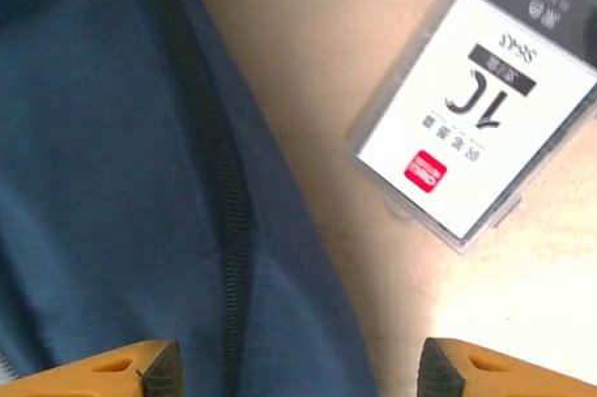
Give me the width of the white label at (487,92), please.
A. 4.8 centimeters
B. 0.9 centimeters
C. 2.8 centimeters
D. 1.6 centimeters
A
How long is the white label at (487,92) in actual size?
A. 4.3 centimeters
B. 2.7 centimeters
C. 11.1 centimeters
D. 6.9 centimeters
D
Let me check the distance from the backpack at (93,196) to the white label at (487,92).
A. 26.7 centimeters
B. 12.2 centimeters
B
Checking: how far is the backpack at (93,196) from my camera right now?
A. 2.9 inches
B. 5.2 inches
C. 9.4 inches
B
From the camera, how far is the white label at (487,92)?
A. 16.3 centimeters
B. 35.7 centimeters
A
